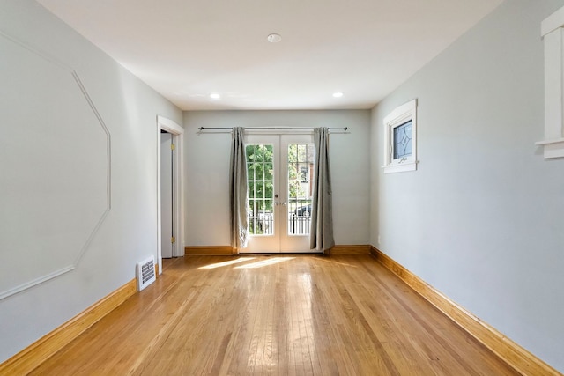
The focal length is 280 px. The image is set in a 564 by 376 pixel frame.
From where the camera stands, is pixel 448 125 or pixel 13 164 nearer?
pixel 13 164

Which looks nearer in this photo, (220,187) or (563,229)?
(563,229)

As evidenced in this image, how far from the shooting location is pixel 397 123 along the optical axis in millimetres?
3844

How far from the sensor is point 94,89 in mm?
2504

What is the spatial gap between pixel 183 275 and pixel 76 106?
236 centimetres

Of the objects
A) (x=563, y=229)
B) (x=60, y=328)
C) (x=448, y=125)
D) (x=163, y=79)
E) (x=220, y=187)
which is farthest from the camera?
(x=220, y=187)

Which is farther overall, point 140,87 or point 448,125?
point 140,87

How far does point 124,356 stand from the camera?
6.46ft

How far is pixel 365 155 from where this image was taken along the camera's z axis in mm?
4785

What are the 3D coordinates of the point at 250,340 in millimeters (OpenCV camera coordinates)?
(-238, 1159, 2152)

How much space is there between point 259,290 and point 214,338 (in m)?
1.04

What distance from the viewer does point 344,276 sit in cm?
361

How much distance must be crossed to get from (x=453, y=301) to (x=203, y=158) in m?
3.90

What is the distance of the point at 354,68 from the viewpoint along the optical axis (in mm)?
3051

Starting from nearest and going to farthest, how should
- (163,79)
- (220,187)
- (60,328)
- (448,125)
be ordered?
(60,328) < (448,125) < (163,79) < (220,187)

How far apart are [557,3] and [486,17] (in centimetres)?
57

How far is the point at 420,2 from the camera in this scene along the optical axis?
1.94 metres

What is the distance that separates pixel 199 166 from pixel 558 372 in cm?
451

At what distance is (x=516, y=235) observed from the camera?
184 cm

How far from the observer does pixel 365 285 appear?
329cm

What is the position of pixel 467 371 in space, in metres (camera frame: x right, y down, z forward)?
(1.17, 1.16, 1.79)

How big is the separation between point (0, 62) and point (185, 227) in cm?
336

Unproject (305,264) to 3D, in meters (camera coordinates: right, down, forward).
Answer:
(0.35, 1.13, 4.19)
